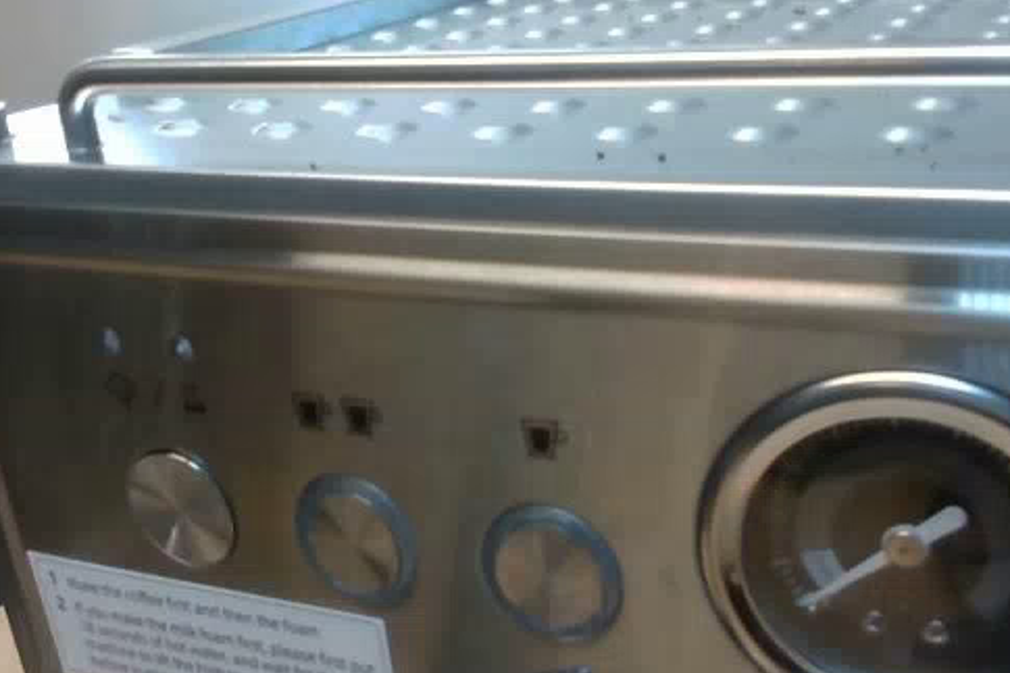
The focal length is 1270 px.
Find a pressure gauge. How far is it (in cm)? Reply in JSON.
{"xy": [919, 563], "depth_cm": 14.6}
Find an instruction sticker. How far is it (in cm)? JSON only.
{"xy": [271, 661], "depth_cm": 19.6}
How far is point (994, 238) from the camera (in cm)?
12.5
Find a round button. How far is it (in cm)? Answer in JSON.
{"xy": [180, 505], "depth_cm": 19.0}
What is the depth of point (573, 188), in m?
0.143
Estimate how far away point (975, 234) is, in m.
0.125
